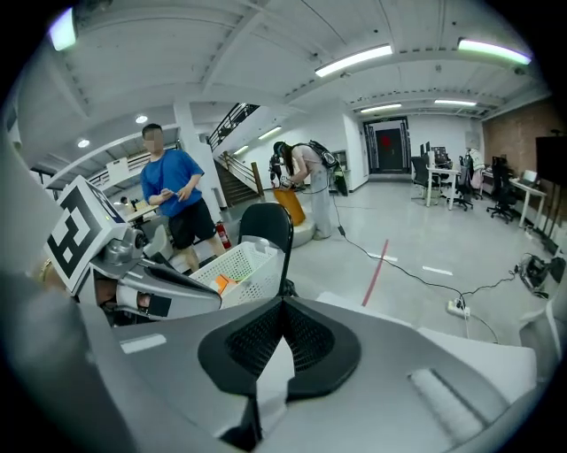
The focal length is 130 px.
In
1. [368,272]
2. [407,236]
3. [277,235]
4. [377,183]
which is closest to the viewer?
[277,235]

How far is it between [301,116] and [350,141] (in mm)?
1767

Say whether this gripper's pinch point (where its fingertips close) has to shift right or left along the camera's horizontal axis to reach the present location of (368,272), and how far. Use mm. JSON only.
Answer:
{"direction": "right", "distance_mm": 762}

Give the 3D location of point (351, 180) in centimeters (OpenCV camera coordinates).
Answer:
(195.5, -147.6, 351.1)

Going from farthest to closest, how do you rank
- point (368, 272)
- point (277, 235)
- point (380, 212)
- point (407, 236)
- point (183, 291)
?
point (380, 212)
point (407, 236)
point (368, 272)
point (277, 235)
point (183, 291)

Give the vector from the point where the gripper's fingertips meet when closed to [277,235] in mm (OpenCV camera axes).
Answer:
(-20, -31, 477)

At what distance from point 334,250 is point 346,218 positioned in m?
0.935

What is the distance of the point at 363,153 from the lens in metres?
4.201

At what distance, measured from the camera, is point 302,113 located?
3.468 metres

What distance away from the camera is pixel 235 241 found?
7.366ft

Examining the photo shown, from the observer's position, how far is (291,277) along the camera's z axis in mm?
1249

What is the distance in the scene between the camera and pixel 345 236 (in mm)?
1677

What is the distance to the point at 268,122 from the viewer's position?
388.1 centimetres

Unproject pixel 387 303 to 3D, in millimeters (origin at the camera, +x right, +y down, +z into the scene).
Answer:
(734, 519, 737)

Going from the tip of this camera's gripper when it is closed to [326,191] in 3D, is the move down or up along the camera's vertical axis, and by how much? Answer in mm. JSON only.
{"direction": "up", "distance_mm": 533}

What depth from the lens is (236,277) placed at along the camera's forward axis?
2.179 ft

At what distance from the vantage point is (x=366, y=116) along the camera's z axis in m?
3.524

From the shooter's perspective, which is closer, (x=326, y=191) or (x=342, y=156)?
(x=326, y=191)

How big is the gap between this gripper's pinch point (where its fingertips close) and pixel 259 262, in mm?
591

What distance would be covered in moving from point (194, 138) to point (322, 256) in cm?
238.1

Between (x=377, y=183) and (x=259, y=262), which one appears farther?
(x=377, y=183)

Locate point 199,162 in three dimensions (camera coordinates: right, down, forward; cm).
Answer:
(-122.8, -100.2, 164.4)

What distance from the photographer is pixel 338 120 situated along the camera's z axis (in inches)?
116.68

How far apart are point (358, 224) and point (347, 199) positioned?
153.3 cm

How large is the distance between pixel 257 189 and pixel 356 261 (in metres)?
4.475

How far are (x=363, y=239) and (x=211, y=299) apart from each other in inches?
69.19

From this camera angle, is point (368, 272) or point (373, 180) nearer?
point (368, 272)
